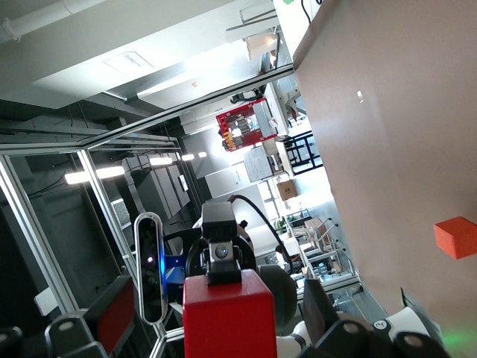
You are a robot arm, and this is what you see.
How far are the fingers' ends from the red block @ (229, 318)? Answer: 3.3 centimeters.
